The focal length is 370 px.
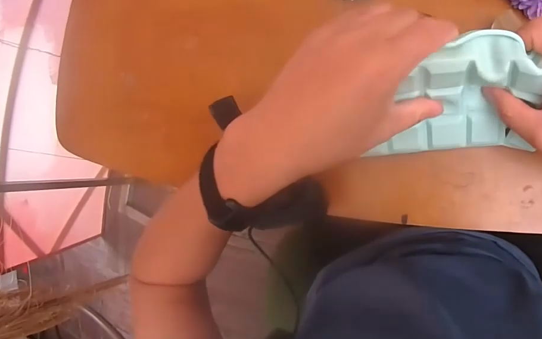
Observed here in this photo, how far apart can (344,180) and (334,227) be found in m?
0.237

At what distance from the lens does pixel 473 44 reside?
0.194 metres

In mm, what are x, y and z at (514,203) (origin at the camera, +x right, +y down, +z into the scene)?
(208, 33, 267)

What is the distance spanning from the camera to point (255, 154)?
23.2cm

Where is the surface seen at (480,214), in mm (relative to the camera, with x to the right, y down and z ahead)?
(180, 43, 282)

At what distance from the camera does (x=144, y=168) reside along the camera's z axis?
1.402 ft

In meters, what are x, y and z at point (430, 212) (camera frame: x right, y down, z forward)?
(0.137, 0.039, 0.298)

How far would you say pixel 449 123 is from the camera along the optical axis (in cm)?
25.5

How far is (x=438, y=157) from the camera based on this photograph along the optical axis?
287 mm

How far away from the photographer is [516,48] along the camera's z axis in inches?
7.10

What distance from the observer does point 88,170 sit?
54.94 inches

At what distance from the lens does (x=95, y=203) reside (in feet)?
4.825

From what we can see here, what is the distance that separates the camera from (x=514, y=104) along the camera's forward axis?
0.683ft
